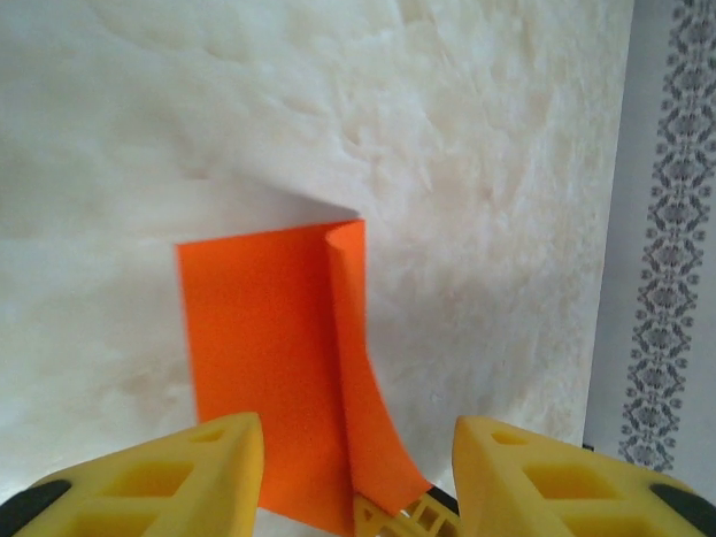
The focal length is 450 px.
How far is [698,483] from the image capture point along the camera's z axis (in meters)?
0.62

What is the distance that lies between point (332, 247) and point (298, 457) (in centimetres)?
10.2

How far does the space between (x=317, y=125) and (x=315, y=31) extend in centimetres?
4.0

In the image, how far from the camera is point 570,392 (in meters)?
0.57

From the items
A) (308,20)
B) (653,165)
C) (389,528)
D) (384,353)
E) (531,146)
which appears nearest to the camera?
(308,20)

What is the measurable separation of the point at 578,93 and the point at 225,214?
0.44 metres

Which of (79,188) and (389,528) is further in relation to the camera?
(389,528)

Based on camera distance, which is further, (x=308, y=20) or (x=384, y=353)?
(x=384, y=353)

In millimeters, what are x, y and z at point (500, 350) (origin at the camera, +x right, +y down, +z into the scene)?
(122, 70, 387)

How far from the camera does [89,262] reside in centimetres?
13.8

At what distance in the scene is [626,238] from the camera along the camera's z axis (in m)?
0.66

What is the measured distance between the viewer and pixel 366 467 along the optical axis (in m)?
0.23

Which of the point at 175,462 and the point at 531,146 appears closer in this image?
the point at 175,462

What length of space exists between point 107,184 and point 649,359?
0.73 m

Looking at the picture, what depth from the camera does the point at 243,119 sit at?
173mm

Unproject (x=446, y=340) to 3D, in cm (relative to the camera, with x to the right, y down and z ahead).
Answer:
(6.1, 5.0, 31.3)

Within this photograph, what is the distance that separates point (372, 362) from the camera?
0.830ft

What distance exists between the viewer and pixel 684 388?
24.60 inches

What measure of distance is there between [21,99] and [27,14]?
0.88 inches

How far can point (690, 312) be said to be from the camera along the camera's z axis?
616 mm

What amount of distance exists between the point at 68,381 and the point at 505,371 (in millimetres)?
349

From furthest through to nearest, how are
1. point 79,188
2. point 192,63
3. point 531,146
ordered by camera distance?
1. point 531,146
2. point 192,63
3. point 79,188

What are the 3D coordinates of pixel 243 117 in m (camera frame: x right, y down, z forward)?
(-0.044, -0.058, 0.173)
